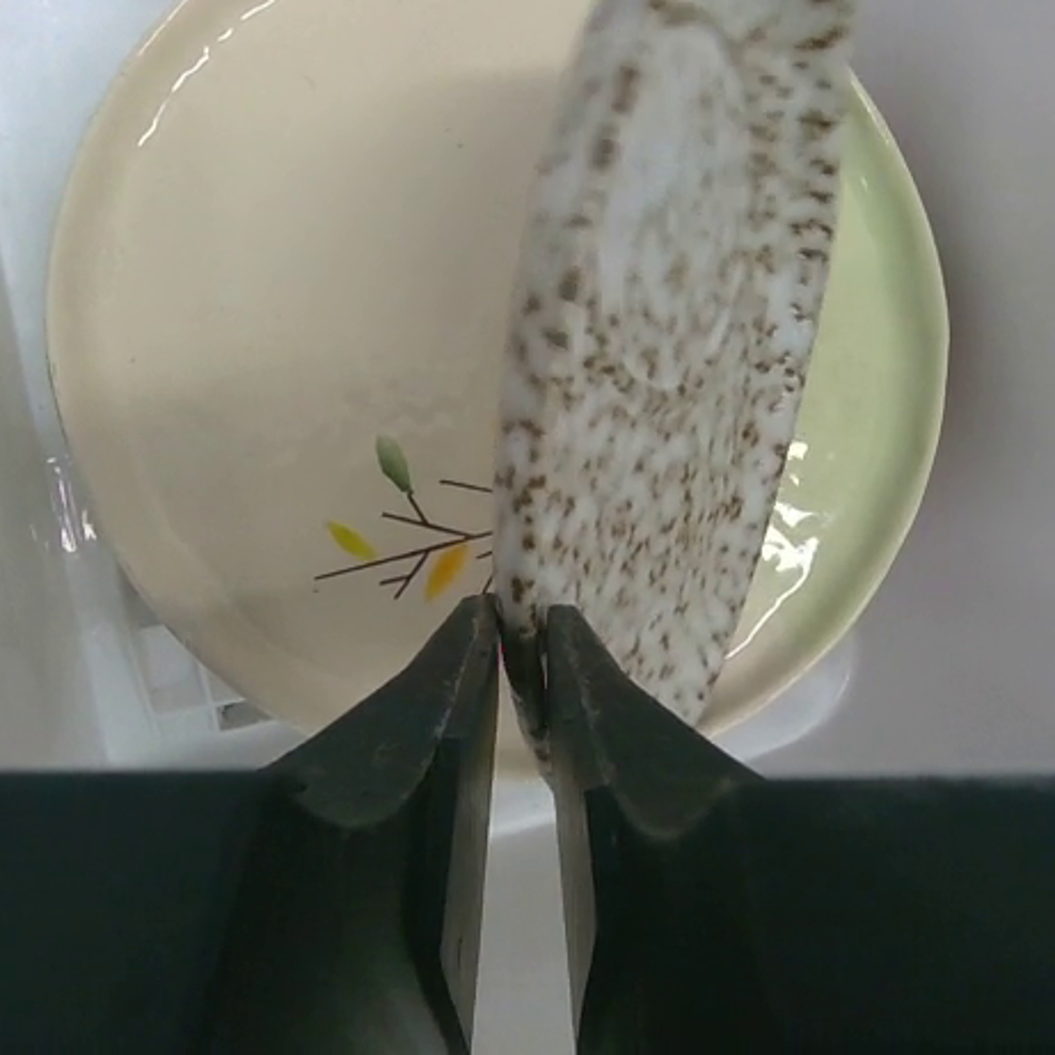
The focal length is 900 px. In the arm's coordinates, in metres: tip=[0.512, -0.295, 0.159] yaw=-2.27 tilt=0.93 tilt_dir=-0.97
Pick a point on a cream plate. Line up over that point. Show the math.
Cream plate: pixel (296, 213)
Where the gripper would land: (520, 622)
Gap right in the picture ≈ -0.032 m
Gap up in the picture ≈ 0.085 m
Picture right, in the arm's axes = (cos(yaw), sin(yaw)) = (cos(-2.27), sin(-2.27)) = (-0.644, -0.765)
Picture up, in the arm's axes = (-sin(yaw), cos(yaw)) = (0.765, -0.644)
Move = gap right * picture right + gap up * picture up = -0.032 * (-0.644, -0.765) + 0.085 * (0.765, -0.644) = (0.086, -0.030) m
Target = tip + move = (0.512, -0.295) + (0.086, -0.030) = (0.598, -0.325) m
Distance to move = sqrt(0.086^2 + (-0.030)^2) = 0.091 m
Already lined up (within 0.02 m)? 0.091 >= 0.02, so no
